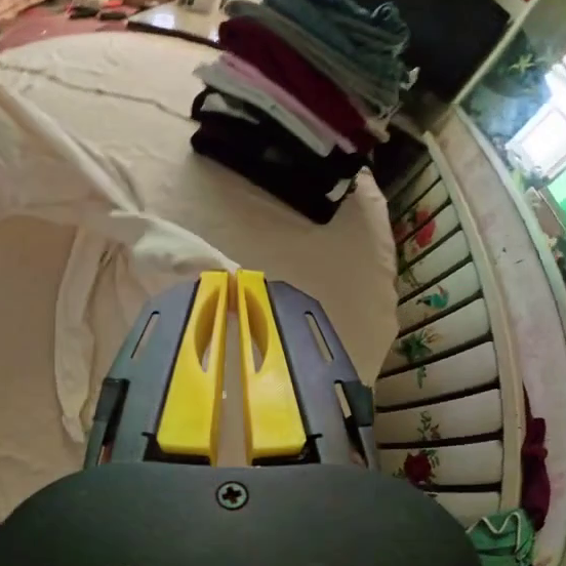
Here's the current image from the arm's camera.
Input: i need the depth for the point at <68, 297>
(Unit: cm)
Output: 31.7 cm
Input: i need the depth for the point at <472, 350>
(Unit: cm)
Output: 75.8 cm
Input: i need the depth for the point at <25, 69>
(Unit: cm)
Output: 44.1 cm
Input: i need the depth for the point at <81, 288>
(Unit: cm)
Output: 32.8 cm
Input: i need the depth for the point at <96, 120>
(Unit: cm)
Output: 47.3 cm
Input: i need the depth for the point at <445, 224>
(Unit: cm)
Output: 100.8 cm
